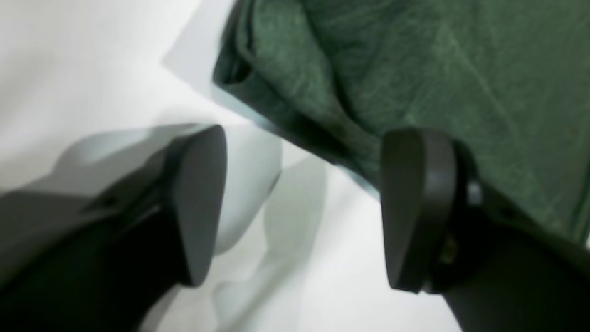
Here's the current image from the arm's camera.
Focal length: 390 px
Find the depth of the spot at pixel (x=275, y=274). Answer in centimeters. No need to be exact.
16
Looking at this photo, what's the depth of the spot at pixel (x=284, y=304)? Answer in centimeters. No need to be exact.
17
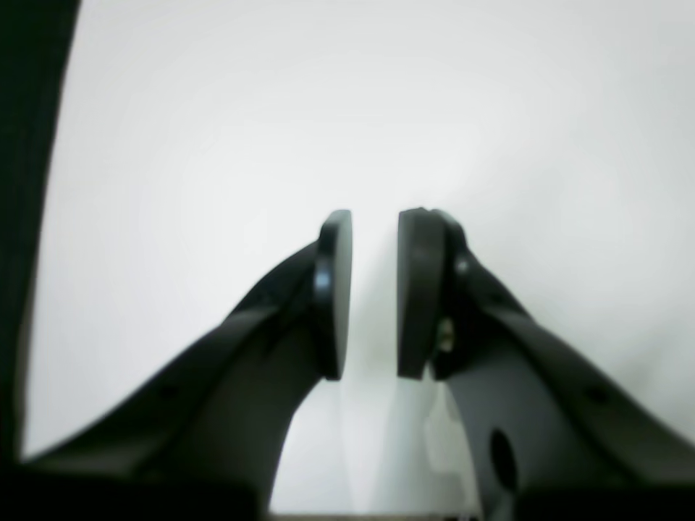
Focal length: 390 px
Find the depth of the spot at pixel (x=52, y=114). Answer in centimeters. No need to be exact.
21
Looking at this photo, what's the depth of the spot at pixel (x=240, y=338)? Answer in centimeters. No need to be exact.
8
